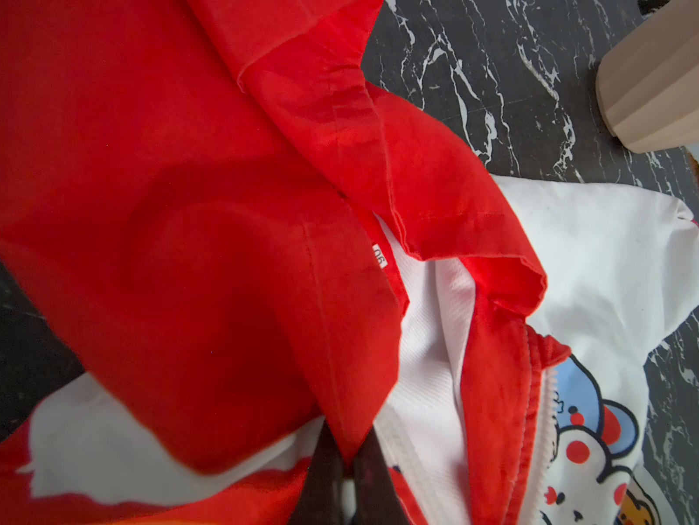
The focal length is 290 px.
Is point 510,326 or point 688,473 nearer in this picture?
point 510,326

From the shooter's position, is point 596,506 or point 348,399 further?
point 596,506

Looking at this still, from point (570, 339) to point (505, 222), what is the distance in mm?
112

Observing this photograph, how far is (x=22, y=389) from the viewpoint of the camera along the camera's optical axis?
105mm

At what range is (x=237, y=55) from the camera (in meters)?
0.12

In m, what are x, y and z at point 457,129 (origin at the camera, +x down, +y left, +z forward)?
(-0.089, -0.077, 0.207)

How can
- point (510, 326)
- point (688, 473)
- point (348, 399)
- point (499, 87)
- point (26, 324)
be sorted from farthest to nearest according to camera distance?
point (688, 473), point (499, 87), point (510, 326), point (26, 324), point (348, 399)

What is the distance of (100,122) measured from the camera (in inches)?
4.21

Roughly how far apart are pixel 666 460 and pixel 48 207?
1.526ft

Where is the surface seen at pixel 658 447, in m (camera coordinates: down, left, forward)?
(0.156, -0.280, 0.267)

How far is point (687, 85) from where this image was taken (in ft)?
0.75

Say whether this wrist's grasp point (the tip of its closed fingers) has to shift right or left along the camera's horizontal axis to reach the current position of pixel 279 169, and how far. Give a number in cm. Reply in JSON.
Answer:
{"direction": "left", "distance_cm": 3.0}

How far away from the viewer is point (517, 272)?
0.467 feet

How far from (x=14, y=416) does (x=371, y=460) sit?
0.416 feet

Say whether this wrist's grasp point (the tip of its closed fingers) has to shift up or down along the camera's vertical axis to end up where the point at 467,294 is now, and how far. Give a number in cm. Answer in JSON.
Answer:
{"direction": "up", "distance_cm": 3.3}

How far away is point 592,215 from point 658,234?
0.282ft

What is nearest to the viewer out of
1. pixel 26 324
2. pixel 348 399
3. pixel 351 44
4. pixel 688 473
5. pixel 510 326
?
pixel 348 399

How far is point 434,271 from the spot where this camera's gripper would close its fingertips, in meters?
0.09

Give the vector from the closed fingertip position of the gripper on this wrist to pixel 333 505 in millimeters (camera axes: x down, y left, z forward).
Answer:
(-3, 4, -37)

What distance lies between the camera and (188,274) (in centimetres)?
10.5

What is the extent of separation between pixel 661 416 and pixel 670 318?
0.306 ft

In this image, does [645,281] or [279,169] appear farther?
[645,281]

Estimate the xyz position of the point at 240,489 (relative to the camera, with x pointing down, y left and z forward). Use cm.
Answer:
(6.9, 3.5, 9.6)

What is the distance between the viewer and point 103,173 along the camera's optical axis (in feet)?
0.35

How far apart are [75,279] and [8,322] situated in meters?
0.04

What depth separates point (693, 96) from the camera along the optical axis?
0.23 meters

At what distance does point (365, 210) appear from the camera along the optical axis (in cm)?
13.7
